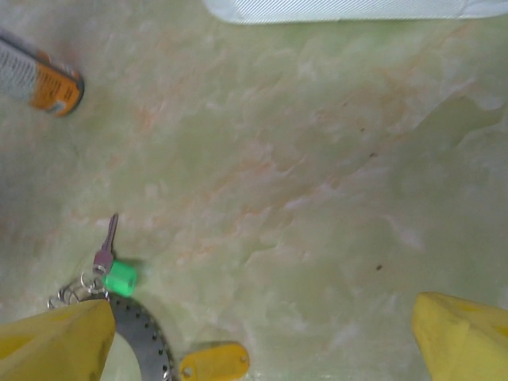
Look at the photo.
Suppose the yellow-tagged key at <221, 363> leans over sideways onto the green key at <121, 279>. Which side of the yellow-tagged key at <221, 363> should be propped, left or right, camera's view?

Left.

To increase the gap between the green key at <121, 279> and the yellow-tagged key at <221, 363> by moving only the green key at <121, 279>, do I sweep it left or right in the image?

Left.

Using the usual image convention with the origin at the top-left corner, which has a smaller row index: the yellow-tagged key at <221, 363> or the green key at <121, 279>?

The green key.

